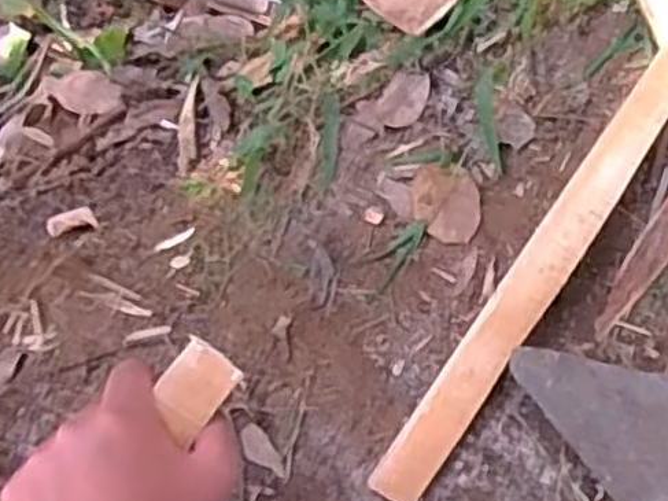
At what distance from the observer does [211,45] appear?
1.220 metres

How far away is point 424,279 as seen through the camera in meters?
0.789

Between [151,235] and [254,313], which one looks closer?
[254,313]

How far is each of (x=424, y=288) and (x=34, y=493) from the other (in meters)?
0.340

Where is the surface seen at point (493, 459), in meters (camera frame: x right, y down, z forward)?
(0.129, 0.165, 0.714)

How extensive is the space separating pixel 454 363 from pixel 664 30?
352 millimetres

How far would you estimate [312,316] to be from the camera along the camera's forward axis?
0.805m

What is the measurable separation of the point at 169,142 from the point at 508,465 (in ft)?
1.877

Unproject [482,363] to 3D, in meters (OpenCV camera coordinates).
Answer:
(0.120, 0.089, 0.710)

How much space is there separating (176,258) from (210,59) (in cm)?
39.4

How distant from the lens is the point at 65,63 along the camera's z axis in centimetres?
126.8

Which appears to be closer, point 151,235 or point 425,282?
point 425,282

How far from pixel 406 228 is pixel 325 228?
83mm

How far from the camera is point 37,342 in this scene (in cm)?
88.4

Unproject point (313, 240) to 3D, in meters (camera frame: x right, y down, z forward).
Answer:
(-0.014, -0.011, 0.854)

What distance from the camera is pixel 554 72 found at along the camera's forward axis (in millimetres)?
834

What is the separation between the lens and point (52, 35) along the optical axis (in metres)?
1.321

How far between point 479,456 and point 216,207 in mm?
381

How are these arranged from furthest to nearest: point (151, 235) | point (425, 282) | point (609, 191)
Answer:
point (151, 235)
point (425, 282)
point (609, 191)

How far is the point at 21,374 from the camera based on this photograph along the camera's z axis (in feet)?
2.843

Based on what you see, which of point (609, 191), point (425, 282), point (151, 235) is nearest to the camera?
point (609, 191)

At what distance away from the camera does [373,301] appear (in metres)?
0.794
